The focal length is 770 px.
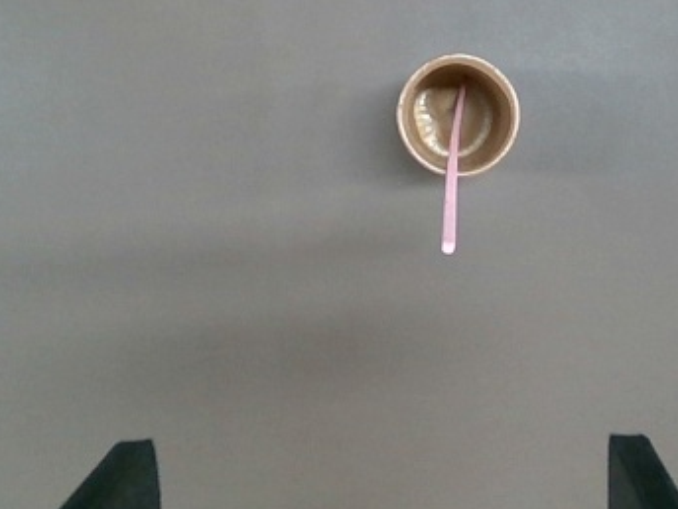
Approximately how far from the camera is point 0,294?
696mm

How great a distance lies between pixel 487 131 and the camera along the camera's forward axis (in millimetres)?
606

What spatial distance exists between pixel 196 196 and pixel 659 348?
412 mm

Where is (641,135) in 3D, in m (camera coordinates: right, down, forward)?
(0.251, -0.098, 0.602)

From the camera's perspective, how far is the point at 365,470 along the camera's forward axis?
2.240 feet

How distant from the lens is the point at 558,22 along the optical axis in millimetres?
595

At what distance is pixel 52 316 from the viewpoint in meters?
0.694

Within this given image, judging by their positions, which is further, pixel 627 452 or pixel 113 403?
pixel 113 403

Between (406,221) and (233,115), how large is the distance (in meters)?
0.170

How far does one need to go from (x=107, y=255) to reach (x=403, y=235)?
0.252 metres

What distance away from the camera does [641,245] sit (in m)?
0.617

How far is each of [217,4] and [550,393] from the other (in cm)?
43.1

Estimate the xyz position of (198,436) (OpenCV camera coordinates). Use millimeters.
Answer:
(-118, 155, 696)

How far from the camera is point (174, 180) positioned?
25.99 inches

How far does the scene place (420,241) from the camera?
642 mm

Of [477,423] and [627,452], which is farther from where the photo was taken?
[477,423]
